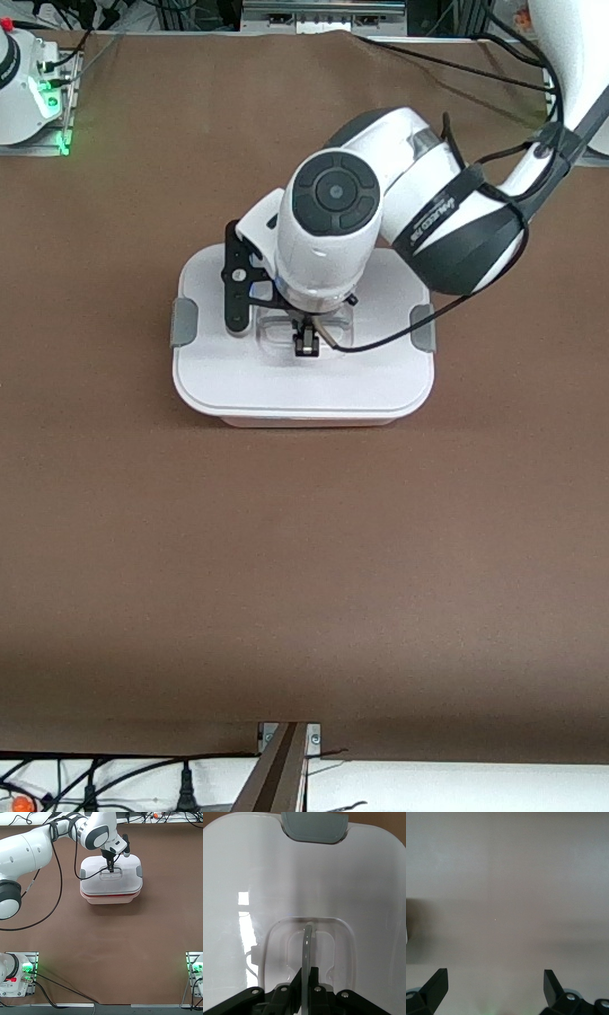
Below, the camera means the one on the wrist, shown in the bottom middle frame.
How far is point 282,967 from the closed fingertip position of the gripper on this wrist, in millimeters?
39

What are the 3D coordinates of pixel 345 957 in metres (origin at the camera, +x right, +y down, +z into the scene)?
(0.050, 0.053, 0.193)

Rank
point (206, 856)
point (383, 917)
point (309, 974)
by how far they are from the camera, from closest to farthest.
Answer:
point (309, 974), point (206, 856), point (383, 917)

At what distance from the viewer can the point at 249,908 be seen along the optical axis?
0.18 meters

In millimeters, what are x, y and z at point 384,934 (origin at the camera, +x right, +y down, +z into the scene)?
(97, 25, 191)

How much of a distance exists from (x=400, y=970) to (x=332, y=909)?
0.372ft

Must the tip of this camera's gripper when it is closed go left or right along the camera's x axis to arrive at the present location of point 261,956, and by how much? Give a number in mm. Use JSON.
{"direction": "left", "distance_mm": 51}

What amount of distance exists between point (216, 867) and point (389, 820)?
329 millimetres

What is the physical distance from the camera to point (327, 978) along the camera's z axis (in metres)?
0.19

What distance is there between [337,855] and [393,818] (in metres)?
0.23

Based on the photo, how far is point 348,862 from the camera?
184 mm

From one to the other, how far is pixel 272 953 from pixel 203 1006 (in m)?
0.08

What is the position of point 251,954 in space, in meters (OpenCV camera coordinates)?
(-0.059, 0.047, 0.187)

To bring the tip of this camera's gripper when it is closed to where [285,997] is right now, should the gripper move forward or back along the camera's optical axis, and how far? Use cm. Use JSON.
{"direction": "back", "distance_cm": 5.9}

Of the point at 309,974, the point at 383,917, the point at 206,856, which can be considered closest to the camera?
the point at 309,974

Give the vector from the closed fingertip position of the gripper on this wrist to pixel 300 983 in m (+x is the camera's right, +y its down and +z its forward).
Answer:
(-0.007, -0.008, -0.032)

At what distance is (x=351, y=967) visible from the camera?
0.631ft

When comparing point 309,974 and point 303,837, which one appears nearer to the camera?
point 309,974

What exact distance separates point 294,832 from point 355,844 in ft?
0.22

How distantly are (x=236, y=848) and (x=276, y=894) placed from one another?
6.0 cm

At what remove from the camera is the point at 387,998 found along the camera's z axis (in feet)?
0.62

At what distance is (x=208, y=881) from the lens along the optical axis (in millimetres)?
171

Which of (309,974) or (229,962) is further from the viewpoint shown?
(229,962)

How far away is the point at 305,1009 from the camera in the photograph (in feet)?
0.41

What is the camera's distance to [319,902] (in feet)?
0.62

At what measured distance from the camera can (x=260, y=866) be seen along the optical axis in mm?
181
